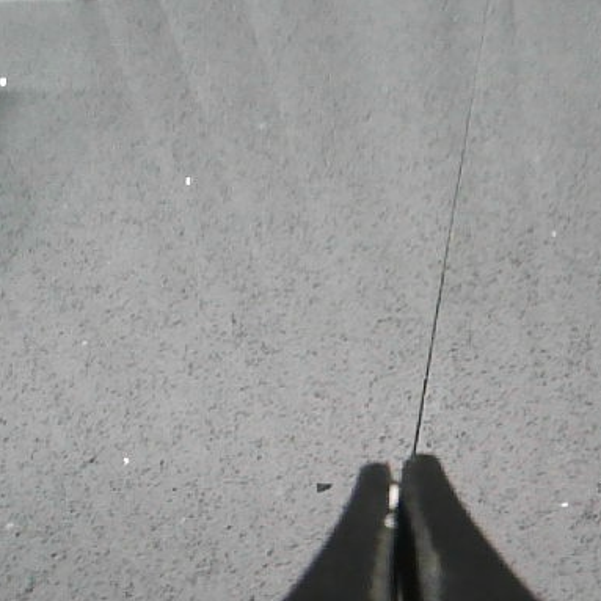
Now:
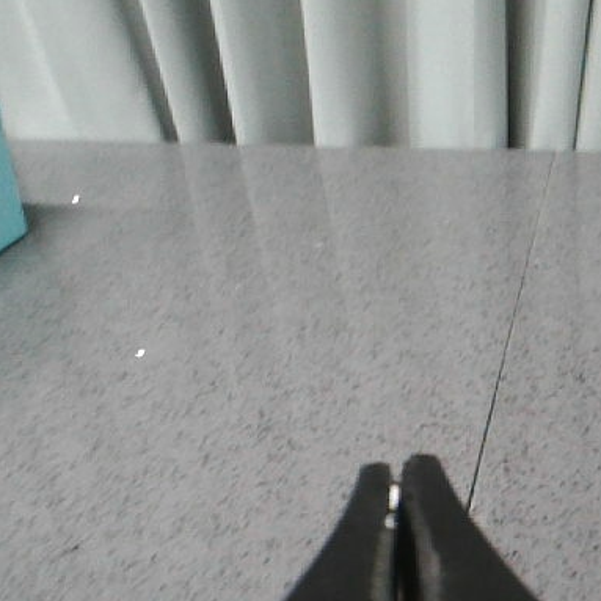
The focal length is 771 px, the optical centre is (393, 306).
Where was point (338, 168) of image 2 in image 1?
[269, 24]
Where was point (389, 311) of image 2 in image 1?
[339, 199]
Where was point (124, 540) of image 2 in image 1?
[133, 450]
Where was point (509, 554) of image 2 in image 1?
[459, 437]
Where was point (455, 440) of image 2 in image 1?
[409, 333]
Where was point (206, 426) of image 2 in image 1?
[185, 335]
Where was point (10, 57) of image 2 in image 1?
out of view
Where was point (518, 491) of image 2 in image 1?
[465, 378]
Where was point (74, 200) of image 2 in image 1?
[1, 82]
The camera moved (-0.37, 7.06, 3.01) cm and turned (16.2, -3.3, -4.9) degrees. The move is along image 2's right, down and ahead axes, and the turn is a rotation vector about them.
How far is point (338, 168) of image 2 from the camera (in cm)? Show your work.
In image 1: (269, 24)
Lens distortion: small
Without the rotation = (269, 24) rotated by (-16.2, 3.3, 4.9) degrees = (334, 248)
Shift in y = 248 − 168 = 80 px
Pixels from centre = 248 − 306 = -58 px
Depth = (focal length × move down − pixels from centre × move ahead) ÷ shift = (771 × 7.06 − (-58) × 3.01) ÷ 80 = (5443.26 − (-174.58)) ÷ 80 = 5617.84 ÷ 80 = 70.2 cm
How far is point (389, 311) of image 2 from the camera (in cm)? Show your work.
In image 1: (339, 199)
Lens distortion: small
Without the rotation = (339, 199) rotated by (-16.2, 3.3, 4.9) degrees = (384, 416)
Shift in y = 416 − 311 = 105 px
Pixels from centre = 416 − 306 = 110 px
Depth = (focal length × move down − pixels from centre × move ahead) ÷ shift = (771 × 7.06 − 110 × 3.01) ÷ 105 = (5443.26 − 331.1) ÷ 105 = 5112.16 ÷ 105 = 48.7 cm
